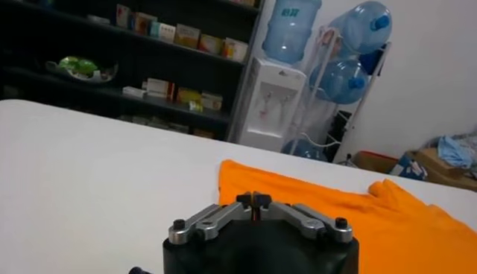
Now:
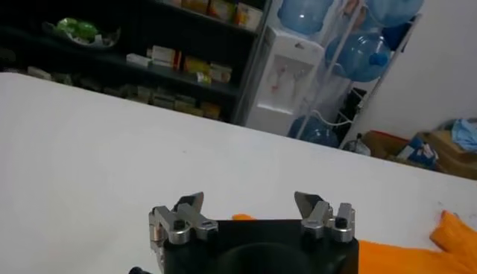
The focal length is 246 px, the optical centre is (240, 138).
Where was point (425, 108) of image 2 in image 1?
[410, 127]
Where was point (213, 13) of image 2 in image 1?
[203, 48]
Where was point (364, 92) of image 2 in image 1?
[350, 114]
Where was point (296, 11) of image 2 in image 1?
[278, 43]
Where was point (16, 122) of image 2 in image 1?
[21, 138]
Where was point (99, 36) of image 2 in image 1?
[98, 71]
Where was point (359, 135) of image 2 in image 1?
[349, 155]
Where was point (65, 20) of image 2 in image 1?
[67, 58]
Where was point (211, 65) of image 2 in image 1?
[202, 95]
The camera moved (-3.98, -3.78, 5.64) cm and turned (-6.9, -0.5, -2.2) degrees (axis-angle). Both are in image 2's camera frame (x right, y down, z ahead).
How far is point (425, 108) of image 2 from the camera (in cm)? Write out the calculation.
Same point in image 1: (410, 127)
Lens distortion: small
With the camera's turn undone = (410, 127) rotated by (6.9, 0.5, 2.2) degrees = (416, 104)
Disparity in x = 416 - 425 = -9 px, too small to triangulate
Depth ≈ 201.3 cm
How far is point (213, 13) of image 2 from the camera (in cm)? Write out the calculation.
Same point in image 1: (203, 48)
Lens distortion: small
With the camera's turn undone = (203, 48) rotated by (6.9, 0.5, 2.2) degrees = (208, 11)
Disparity in x = 208 - 213 = -5 px, too small to triangulate
Depth ≈ 147.4 cm
